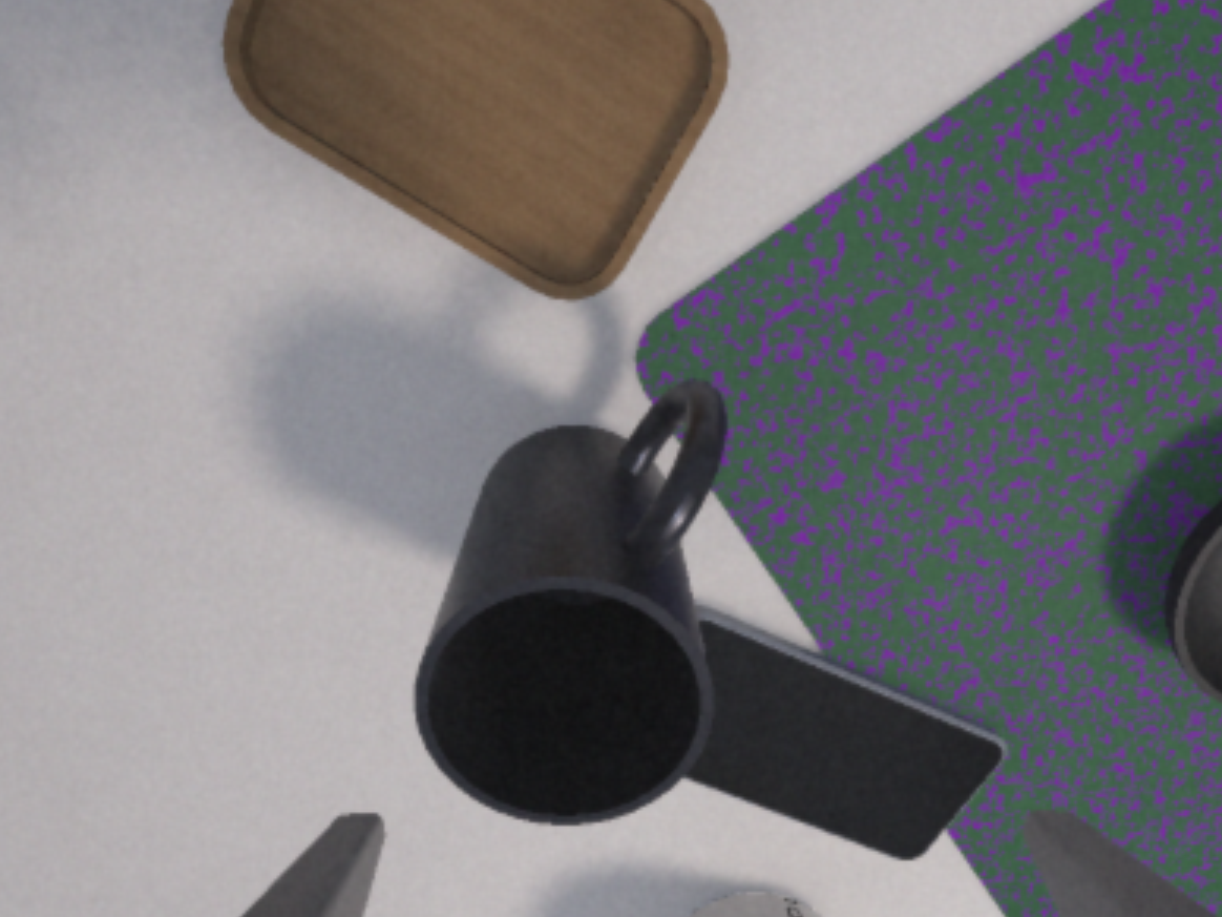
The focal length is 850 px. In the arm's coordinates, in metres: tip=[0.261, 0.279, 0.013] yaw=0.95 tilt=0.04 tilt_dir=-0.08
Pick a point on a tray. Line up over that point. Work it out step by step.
Tray: pixel (467, 39)
Going straight down, the gripper lands at: (658, 547)
Gap right in the picture ≈ -0.047 m
Gap up in the picture ≈ 0.108 m
Picture right, in the arm's axes = (cos(yaw), sin(yaw)) = (cos(0.95), sin(0.95)) = (0.582, 0.813)
Picture up, in the arm's axes = (-sin(yaw), cos(yaw)) = (-0.813, 0.582)
Move = gap right · picture right + gap up · picture up = -0.047 · (0.582, 0.813) + 0.108 · (-0.813, 0.582) = (-0.115, 0.025) m
Target = tip + move = (0.261, 0.279) + (-0.115, 0.025) = (0.146, 0.304) m
Distance to move = √((-0.115)² + 0.025²) = 0.118 m
Lined up before the move (within 0.02 m)? 0.118 ≥ 0.02, so no
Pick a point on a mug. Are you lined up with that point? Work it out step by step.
Mug: pixel (577, 663)
Going straight down, the gripper lands at: (658, 547)
Gap right in the picture ≈ -0.020 m
Gap up in the picture ≈ -0.063 m
Picture right, in the arm's axes = (cos(yaw), sin(yaw)) = (cos(0.95), sin(0.95)) = (0.582, 0.813)
Picture up, in the arm's axes = (-sin(yaw), cos(yaw)) = (-0.813, 0.582)
Move = gap right · picture right + gap up · picture up = -0.020 · (0.582, 0.813) + (-0.063) · (-0.813, 0.582) = (0.040, -0.053) m
Target = tip + move = (0.261, 0.279) + (0.040, -0.053) = (0.301, 0.226) m
Distance to move = √(0.040² + (-0.053)²) = 0.066 m
Lined up (within 0.02 m)? 0.066 ≥ 0.02, so no
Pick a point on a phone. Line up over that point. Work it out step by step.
Phone: pixel (836, 745)
Going straight down, the gripper lands at: (658, 547)
Gap right in the picture ≈ 0.074 m
Gap up in the picture ≈ -0.123 m
Picture right, in the arm's axes = (cos(yaw), sin(yaw)) = (cos(0.95), sin(0.95)) = (0.582, 0.813)
Picture up, in the arm's axes = (-sin(yaw), cos(yaw)) = (-0.813, 0.582)
Move = gap right · picture right + gap up · picture up = 0.074 · (0.582, 0.813) + (-0.123) · (-0.813, 0.582) = (0.143, -0.011) m
Target = tip + move = (0.261, 0.279) + (0.143, -0.011) = (0.404, 0.268) m
Distance to move = √(0.143² + (-0.011)²) = 0.143 m
Lined up before the move (within 0.02 m)? 0.143 ≥ 0.02, so no
